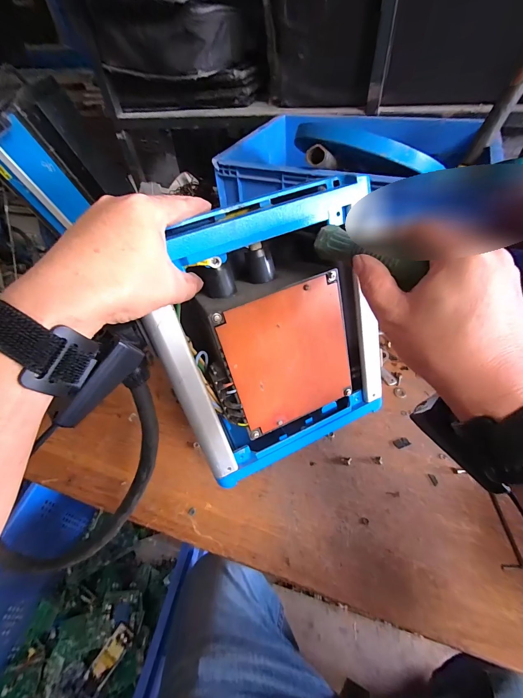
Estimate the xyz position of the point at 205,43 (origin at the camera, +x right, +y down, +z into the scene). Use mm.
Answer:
(-127, -698, 696)

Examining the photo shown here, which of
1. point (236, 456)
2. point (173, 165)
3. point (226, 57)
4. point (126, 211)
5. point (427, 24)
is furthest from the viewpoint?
point (173, 165)

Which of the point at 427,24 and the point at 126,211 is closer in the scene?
the point at 126,211

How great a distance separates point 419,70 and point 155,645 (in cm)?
123.4

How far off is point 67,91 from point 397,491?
1540 mm

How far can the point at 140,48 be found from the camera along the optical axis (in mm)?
762

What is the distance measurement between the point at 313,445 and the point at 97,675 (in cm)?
72.0

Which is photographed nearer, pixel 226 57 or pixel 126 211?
pixel 126 211

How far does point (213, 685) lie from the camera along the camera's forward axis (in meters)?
0.387

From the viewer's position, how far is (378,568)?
32.0cm

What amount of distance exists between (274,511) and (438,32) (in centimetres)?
92.2

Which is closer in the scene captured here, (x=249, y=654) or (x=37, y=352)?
(x=37, y=352)

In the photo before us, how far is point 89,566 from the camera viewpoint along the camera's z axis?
0.786 metres

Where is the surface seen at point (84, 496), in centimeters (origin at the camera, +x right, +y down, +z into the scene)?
(-22.7, 18.9, 39.1)

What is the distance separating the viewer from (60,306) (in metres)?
0.160

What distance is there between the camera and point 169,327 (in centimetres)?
24.4

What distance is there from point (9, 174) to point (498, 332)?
1.391 meters

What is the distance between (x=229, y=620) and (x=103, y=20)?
4.192 ft

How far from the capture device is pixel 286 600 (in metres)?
0.821

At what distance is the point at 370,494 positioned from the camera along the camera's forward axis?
364 mm

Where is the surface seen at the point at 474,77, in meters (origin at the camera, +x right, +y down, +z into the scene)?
(0.444, -0.566, 0.636)

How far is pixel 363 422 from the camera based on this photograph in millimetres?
423

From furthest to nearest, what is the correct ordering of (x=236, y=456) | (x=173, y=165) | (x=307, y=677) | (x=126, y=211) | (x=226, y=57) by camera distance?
1. (x=173, y=165)
2. (x=226, y=57)
3. (x=307, y=677)
4. (x=236, y=456)
5. (x=126, y=211)
